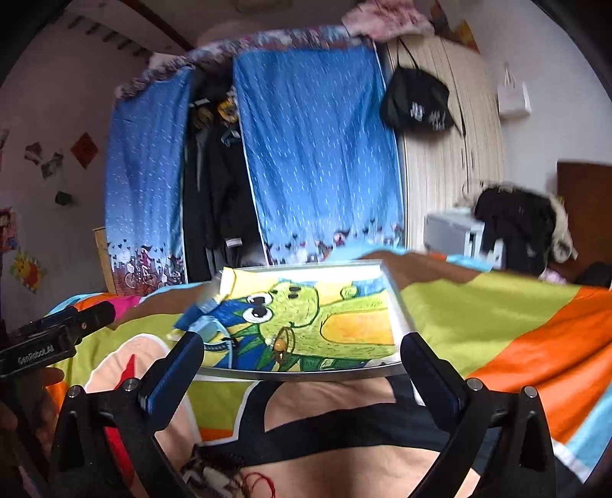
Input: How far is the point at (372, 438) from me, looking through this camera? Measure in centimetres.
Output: 21.2
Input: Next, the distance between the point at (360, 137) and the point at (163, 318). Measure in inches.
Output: 37.3
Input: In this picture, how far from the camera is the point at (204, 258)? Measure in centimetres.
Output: 111.5
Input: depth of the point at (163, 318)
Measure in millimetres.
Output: 398
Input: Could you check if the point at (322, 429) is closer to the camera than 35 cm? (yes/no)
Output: yes
